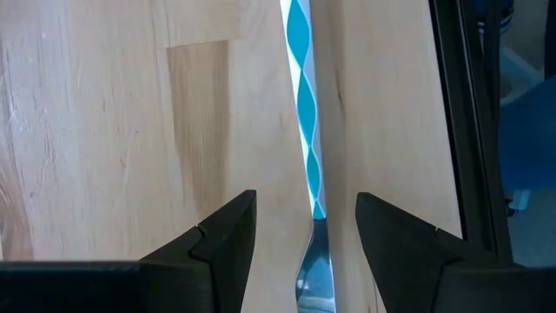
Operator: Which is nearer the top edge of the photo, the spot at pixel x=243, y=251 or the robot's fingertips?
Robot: the robot's fingertips
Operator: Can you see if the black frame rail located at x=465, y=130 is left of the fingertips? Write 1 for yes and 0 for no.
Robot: 0
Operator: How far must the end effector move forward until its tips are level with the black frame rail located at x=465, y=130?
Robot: 1.5 in
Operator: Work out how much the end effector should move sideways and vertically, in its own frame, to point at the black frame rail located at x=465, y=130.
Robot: right by 3.2 in; up by 0.8 in
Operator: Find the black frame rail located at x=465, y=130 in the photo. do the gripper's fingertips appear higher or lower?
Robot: lower
